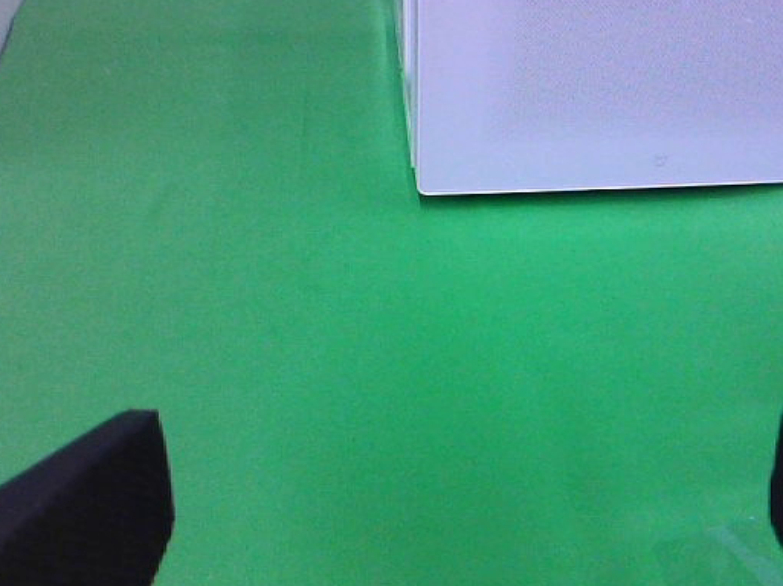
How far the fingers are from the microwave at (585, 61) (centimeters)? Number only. 37.0
